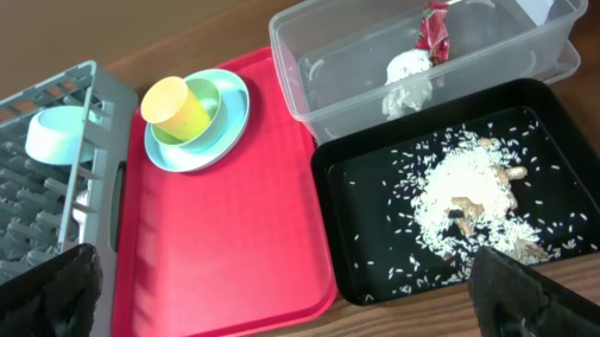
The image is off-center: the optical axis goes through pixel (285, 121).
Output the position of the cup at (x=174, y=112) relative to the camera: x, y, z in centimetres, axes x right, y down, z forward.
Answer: (-14.8, -1.3, 51.5)
